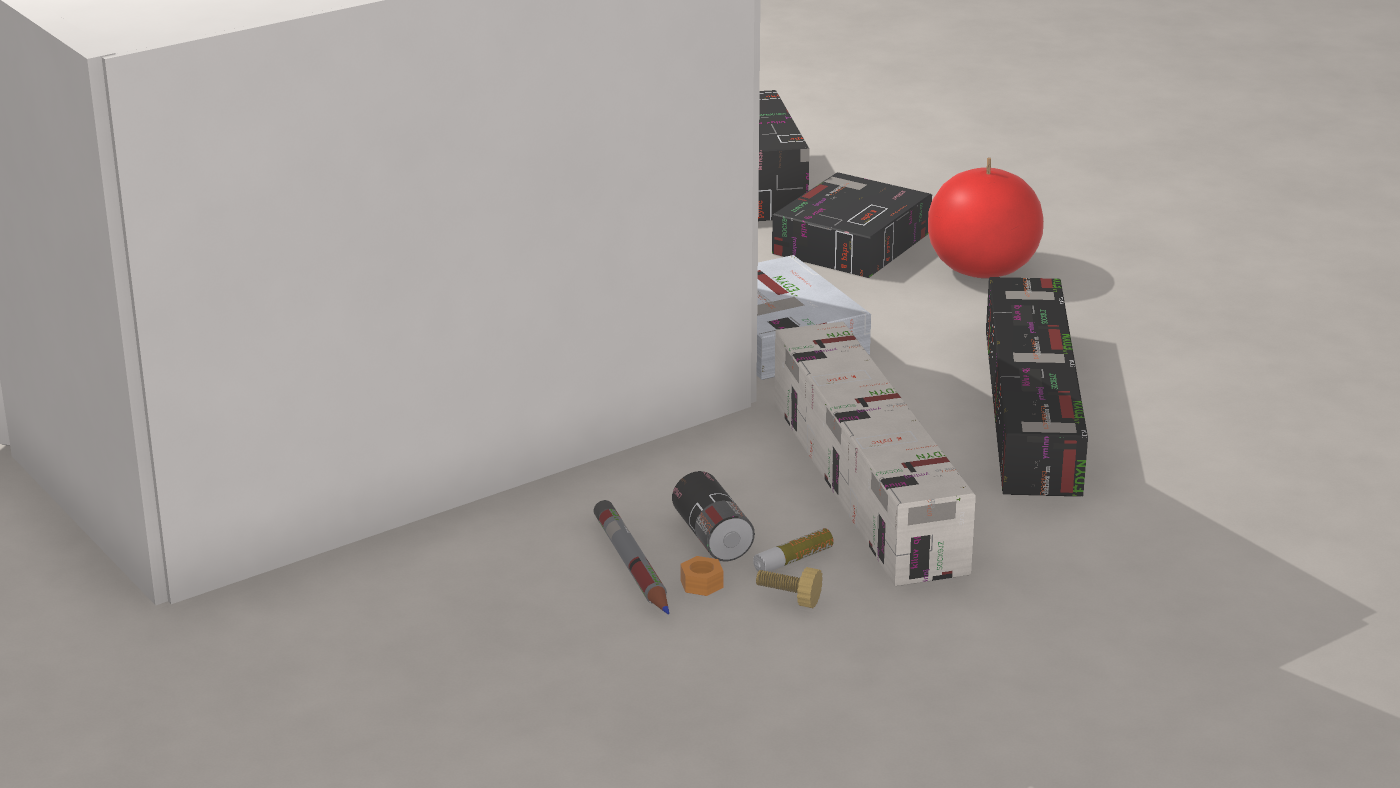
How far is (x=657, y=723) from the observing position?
1090mm

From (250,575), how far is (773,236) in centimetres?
47.7

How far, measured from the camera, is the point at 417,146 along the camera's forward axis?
45.83 inches

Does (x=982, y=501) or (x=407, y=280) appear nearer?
(x=407, y=280)

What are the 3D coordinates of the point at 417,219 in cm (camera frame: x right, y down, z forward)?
(-13.8, -8.5, 118.0)

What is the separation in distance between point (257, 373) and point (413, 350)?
8.6 centimetres

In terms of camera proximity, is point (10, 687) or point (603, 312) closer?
point (10, 687)

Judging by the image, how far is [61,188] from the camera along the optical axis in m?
1.12

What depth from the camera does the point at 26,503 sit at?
4.160 feet

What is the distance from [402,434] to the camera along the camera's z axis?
1.23 m

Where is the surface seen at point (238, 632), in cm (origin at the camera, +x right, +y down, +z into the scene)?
(-22.2, 11.5, 115.8)

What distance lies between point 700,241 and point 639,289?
0.143ft

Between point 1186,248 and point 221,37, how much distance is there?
71.6 cm

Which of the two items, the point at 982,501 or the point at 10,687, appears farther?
the point at 982,501

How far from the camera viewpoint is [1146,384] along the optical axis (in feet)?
4.55

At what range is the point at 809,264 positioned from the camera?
5.041 ft

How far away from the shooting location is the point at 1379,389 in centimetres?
138.1
